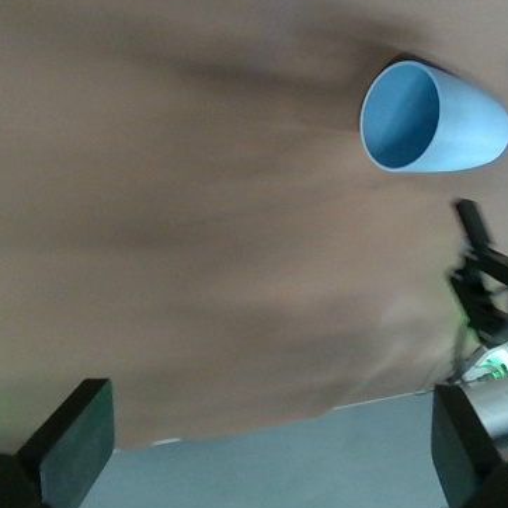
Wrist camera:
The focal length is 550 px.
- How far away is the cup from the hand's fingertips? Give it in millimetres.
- approx. 299 millimetres
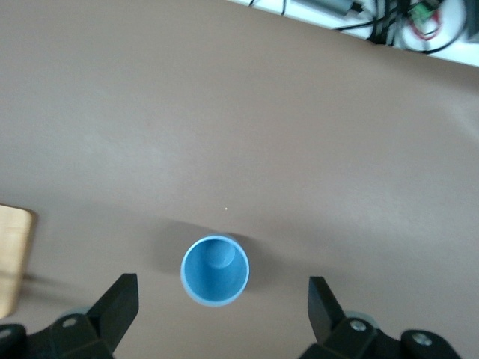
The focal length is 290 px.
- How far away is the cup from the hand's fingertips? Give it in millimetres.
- approx. 284 millimetres
